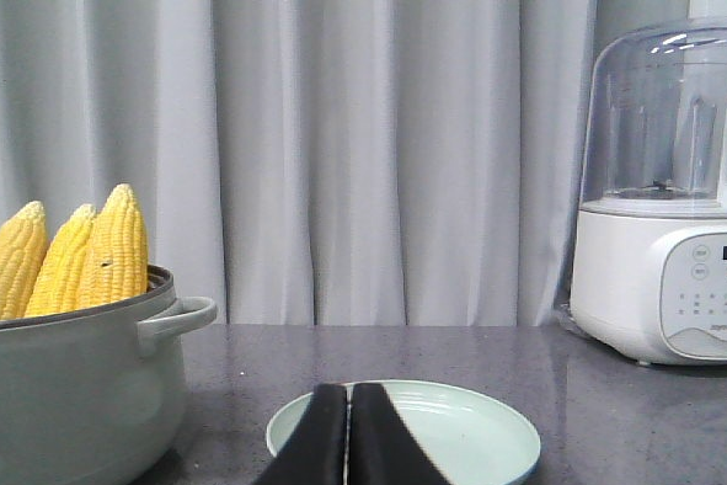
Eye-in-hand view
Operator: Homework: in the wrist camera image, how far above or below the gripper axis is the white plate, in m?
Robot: 0.210 m down in the wrist view.
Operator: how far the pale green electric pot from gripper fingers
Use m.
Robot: 0.292 m away.
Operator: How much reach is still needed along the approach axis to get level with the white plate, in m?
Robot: 0.283 m.
